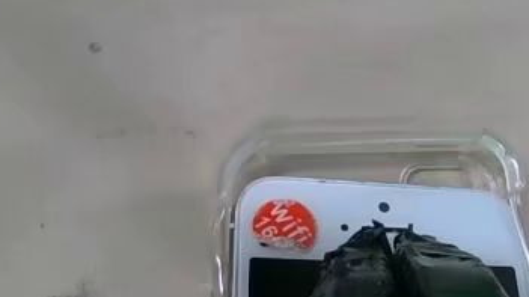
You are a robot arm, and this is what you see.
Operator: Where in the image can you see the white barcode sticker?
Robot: Not in this picture.
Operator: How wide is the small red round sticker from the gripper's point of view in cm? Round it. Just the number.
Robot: 1
